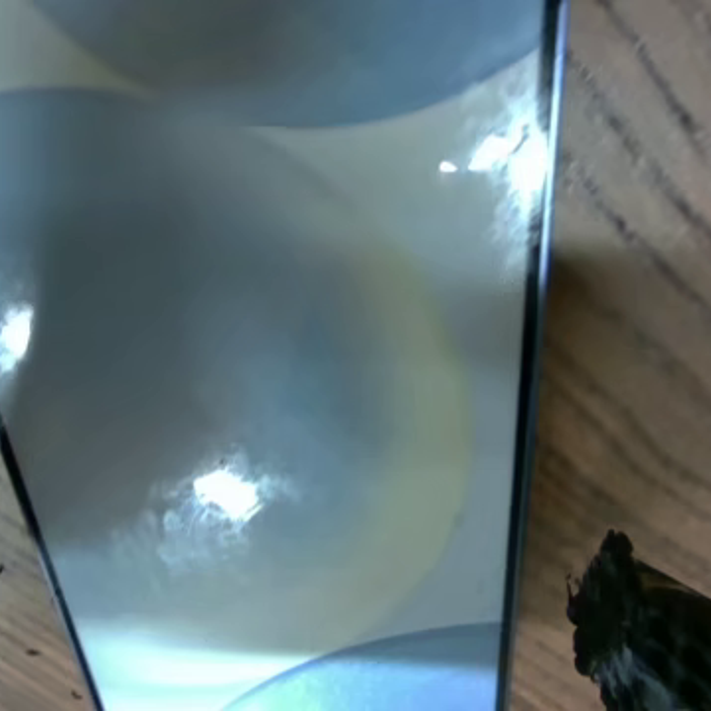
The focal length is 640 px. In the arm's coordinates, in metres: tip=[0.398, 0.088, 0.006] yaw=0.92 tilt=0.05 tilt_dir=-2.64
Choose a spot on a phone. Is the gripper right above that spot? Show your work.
Phone: at (232, 180)
Spot straight below the gripper: (283, 565)
Error right in the image ≈ -0.006 m
Error up in the image ≈ 0.059 m
Image right, in the arm's axes = (cos(yaw), sin(yaw)) = (cos(0.92), sin(0.92)) = (0.606, 0.796)
Image up, in the arm's axes = (-sin(yaw), cos(yaw)) = (-0.796, 0.606)
Move = error right × image right + error up × image up = -0.006 × (0.606, 0.796) + 0.059 × (-0.796, 0.606) = (-0.051, 0.031) m
Target = tip + move = (0.398, 0.088) + (-0.051, 0.031) = (0.347, 0.119) m
Distance to move = √((-0.051)² + 0.031²) = 0.060 m
Lined up (within 0.02 m)? 0.060 ≥ 0.02, so no
